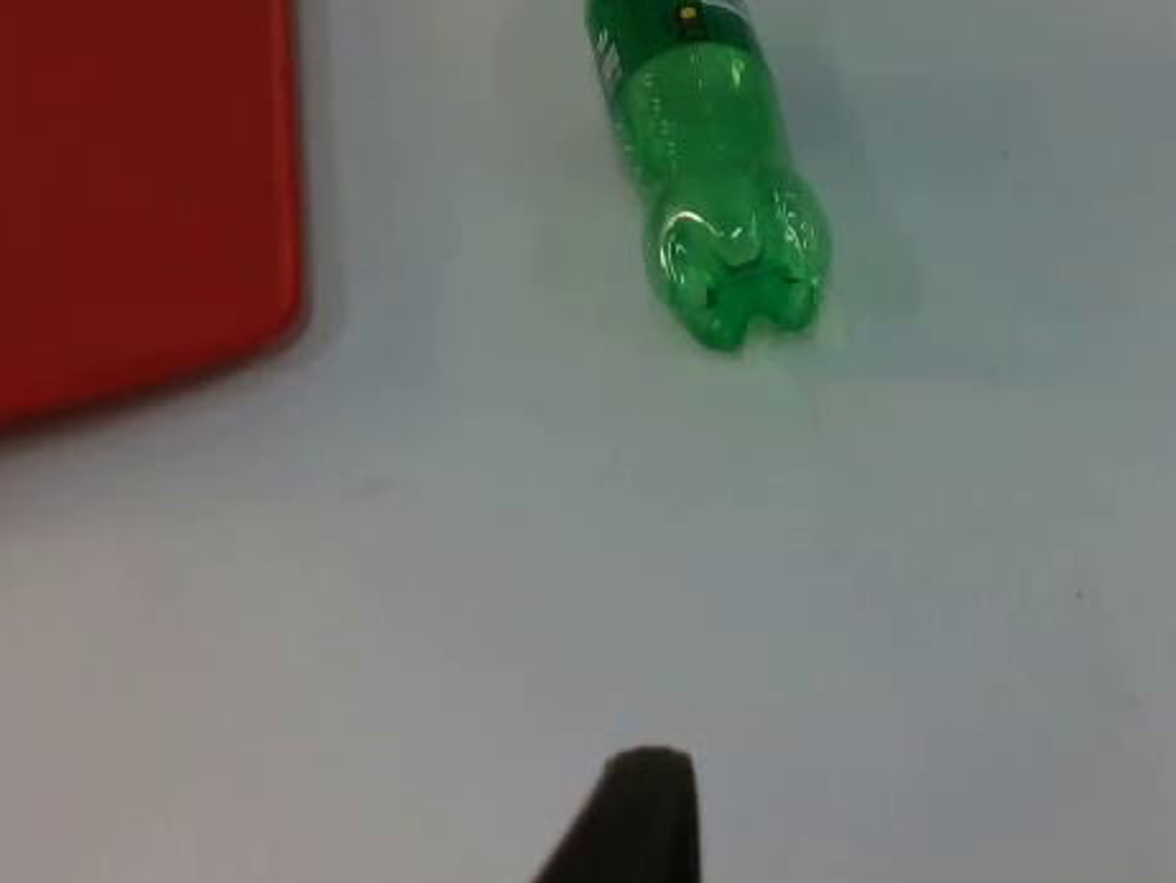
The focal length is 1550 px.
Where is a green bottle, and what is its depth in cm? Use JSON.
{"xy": [735, 233], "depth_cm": 48.7}
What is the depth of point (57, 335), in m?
0.540
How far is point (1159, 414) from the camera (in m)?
0.493
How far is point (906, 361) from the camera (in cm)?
51.3
